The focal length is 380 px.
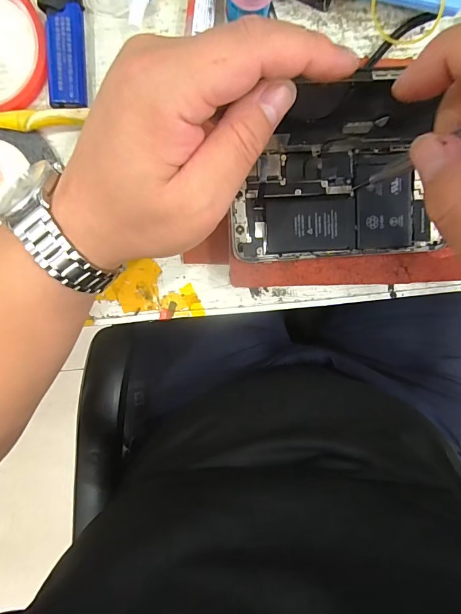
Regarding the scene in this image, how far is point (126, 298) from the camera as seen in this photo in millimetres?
273

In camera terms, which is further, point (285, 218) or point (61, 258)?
point (285, 218)

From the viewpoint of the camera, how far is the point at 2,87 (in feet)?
0.855

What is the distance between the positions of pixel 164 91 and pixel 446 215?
0.378 feet

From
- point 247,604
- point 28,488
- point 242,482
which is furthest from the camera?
point 28,488

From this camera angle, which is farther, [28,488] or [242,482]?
[28,488]

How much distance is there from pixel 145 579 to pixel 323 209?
0.750 ft

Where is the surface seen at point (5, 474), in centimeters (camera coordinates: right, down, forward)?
(-61.7, 45.9, 104.1)

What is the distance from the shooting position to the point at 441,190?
0.479ft

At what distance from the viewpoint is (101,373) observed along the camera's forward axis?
1.317ft

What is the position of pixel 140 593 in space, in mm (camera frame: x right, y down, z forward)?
(-44, 139, 182)

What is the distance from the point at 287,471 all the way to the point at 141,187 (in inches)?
8.40

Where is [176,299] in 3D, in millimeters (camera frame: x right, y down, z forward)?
(-39, -5, 275)

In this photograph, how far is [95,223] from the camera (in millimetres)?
174

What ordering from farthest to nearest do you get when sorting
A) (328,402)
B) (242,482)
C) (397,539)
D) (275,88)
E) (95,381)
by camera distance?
(95,381) → (328,402) → (242,482) → (397,539) → (275,88)

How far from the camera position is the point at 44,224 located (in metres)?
0.181

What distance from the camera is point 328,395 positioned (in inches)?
14.36

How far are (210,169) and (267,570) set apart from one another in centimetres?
20.3

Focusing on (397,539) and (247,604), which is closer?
(247,604)

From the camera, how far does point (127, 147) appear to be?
0.483 ft

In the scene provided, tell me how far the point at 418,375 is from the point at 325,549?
32.0 centimetres

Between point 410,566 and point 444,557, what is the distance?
0.069ft

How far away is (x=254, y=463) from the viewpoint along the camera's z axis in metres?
0.275
